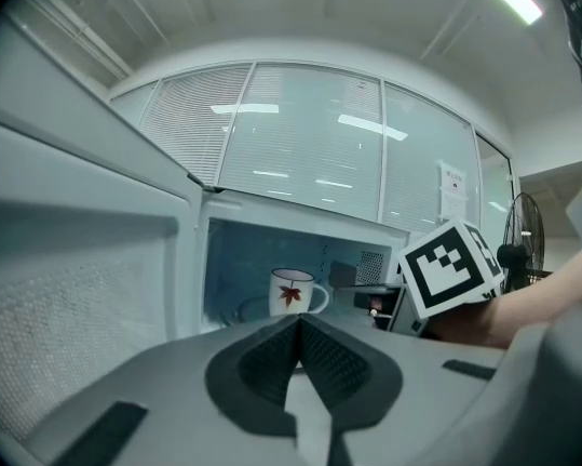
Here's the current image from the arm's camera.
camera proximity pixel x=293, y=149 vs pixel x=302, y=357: Pixel x=302, y=357.
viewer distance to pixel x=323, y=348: 7.8 cm.
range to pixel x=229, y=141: 102.5 cm.
